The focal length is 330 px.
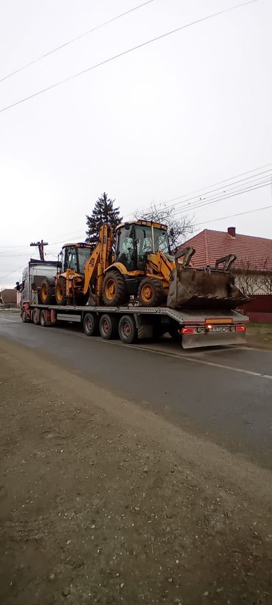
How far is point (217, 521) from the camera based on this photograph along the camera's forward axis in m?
2.25

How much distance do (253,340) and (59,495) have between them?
10.5 m

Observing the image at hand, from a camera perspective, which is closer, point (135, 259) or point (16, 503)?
point (16, 503)

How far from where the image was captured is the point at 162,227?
11.8 meters

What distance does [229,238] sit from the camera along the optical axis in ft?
89.1

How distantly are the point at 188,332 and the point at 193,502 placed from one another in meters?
6.30

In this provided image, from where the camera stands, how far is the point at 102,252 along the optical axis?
12820 millimetres

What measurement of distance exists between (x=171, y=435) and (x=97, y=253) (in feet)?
33.2

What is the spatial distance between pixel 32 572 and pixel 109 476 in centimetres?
102

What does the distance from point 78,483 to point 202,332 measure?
6635mm

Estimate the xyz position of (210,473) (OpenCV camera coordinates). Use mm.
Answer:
(646, 1477, 2873)

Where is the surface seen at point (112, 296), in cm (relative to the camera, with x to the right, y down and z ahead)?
(-84, -20, 1171)

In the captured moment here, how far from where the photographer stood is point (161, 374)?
21.3 ft

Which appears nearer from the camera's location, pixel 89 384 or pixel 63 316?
pixel 89 384

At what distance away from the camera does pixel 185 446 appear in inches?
133

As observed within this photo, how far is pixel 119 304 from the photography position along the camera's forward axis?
1120 centimetres

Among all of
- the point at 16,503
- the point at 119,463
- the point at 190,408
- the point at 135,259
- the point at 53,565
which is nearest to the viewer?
the point at 53,565

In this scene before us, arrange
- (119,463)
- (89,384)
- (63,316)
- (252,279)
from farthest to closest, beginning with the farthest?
(252,279) → (63,316) → (89,384) → (119,463)

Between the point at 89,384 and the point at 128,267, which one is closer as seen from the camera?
the point at 89,384

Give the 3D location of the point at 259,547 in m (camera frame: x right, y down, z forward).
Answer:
(0.75, 1.49, 2.01)

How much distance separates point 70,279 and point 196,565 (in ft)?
44.9

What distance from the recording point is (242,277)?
21.0 m

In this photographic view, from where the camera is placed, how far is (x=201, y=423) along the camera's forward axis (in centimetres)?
397
